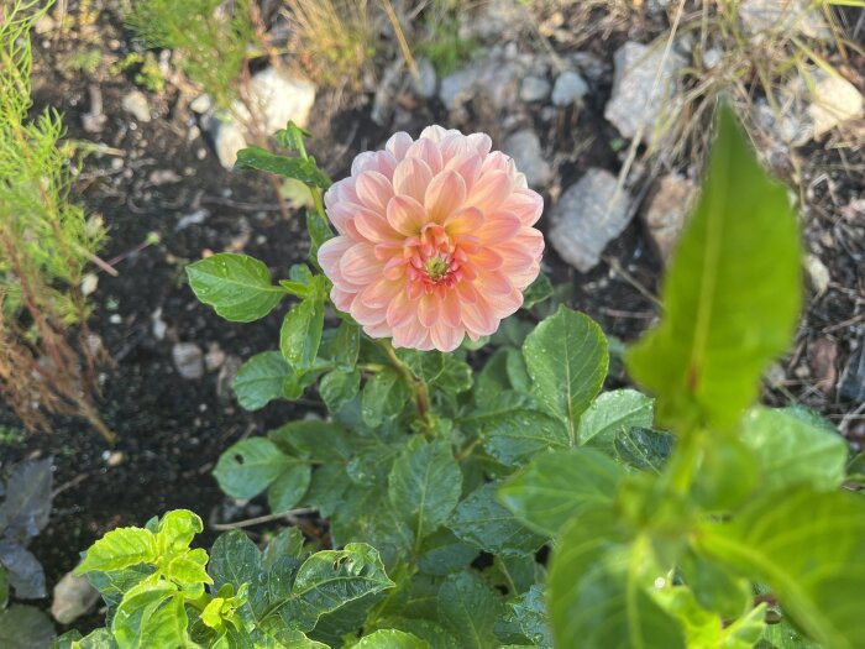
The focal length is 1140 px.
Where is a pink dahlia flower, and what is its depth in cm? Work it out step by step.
Position in the image: (433, 240)
Endpoints: (356, 319), (509, 158)
Span in pixels = √((509 − 356)² + (319 − 158)²) = 222 px
True span ≈ 9.2 cm
Depth = focal length × true span / span in pixels = 1140 × 9.2 / 222 = 47.2 cm
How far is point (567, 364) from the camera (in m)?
0.489
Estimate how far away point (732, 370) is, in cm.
32.5
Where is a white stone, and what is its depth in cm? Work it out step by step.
Position in the image: (588, 219)
Endpoints: (567, 262), (611, 173)
Span in pixels = √((611 − 567)² + (262 − 173)²) = 99 px
True span ≈ 6.5 cm
Depth = focal length × true span / span in pixels = 1140 × 6.5 / 99 = 74.8 cm
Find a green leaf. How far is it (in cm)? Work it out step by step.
Position in the image: (723, 293)
Endpoints: (691, 427), (730, 110)
Span in pixels = √((730 − 691)² + (427 − 110)²) = 319 px
True span ≈ 8.9 cm
Depth = focal length × true span / span in pixels = 1140 × 8.9 / 319 = 31.8 cm
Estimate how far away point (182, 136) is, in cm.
82.2
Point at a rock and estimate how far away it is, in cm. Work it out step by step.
Position in the image: (266, 108)
Endpoints: (211, 140), (310, 82)
Span in pixels = √((310 − 211)² + (140 − 82)²) = 115 px
True span ≈ 8.2 cm
Depth = focal length × true span / span in pixels = 1140 × 8.2 / 115 = 81.3 cm
